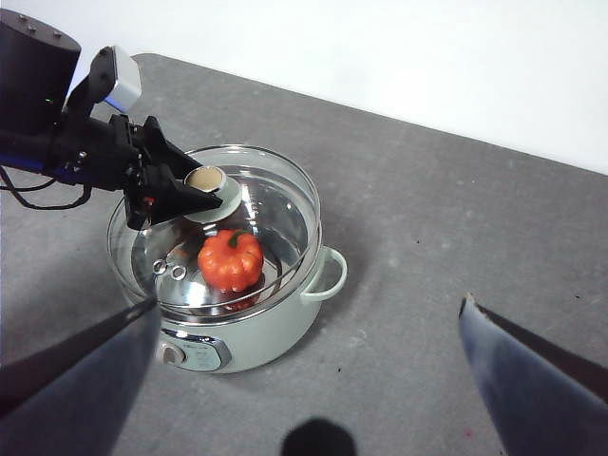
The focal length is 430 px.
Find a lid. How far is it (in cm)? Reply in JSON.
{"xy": [271, 199], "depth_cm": 56.1}
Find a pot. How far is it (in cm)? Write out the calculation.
Location: (218, 332)
Edge pixels: (145, 299), (320, 211)
Apparent size = √((320 - 145)² + (299 - 211)²) = 196 px
Physical size ≈ 21.4 cm
Distance = focal length · physical size / apparent size = 430 · 21.4 / 196 = 46.9 cm
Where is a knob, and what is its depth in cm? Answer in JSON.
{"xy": [169, 353], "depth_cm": 45.1}
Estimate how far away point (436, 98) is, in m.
0.807
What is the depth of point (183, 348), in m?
0.444
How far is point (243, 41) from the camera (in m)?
0.899
